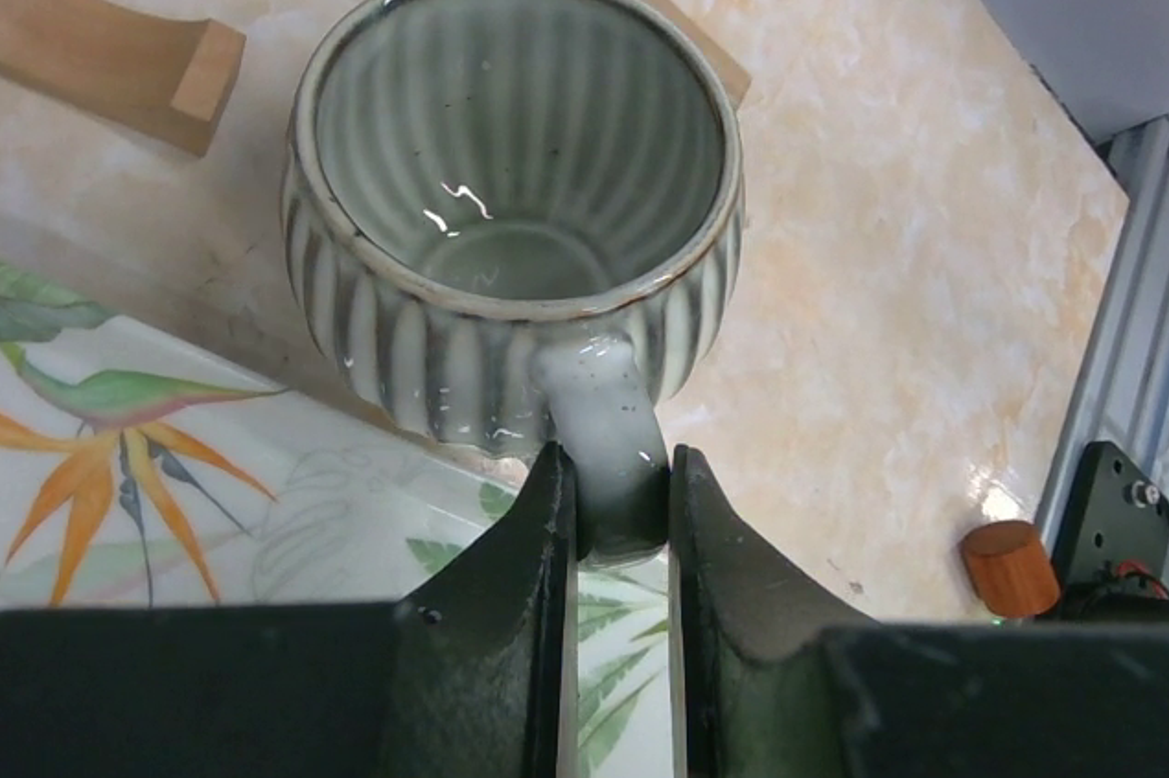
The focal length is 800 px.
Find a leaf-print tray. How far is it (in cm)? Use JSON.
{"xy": [76, 466], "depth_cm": 17.7}
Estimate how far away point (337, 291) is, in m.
0.143
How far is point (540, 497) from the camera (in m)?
0.114
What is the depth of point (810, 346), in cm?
30.1
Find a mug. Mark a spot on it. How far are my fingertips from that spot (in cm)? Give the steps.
Where the fingertips would meet: pixel (627, 467), depth ≈ 14.9 cm
Mug: pixel (514, 197), depth ≈ 19.6 cm
Ahead = object depth - fingertip depth = 19.6 - 14.9 = 4.7 cm
Right of the fingertips ≈ -2.8 cm
Down from the fingertips ≈ -6.0 cm
Total distance = √(ahead² + right² + down²) = √(4.7² + (-2.8)² + (-6.0)²) = 8.1 cm
